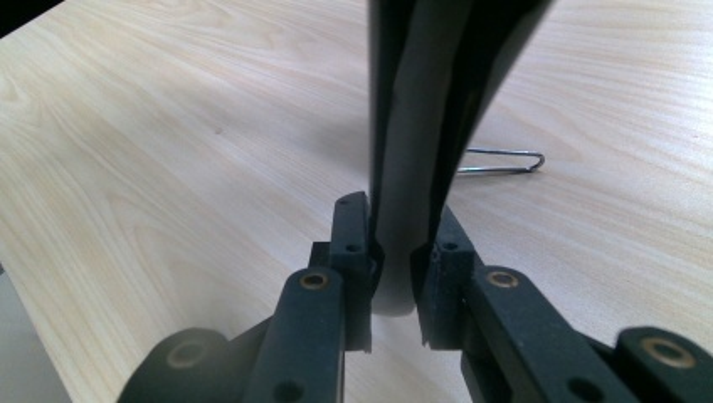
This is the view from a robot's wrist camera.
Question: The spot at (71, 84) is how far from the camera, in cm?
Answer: about 33.7 cm

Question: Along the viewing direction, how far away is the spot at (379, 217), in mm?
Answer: about 74 mm

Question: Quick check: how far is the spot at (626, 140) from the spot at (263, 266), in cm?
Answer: about 19.5 cm

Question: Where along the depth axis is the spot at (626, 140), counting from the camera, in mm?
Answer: about 184 mm

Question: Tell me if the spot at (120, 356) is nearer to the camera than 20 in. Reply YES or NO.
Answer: YES

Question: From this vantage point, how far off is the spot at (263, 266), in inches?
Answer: about 7.3 in

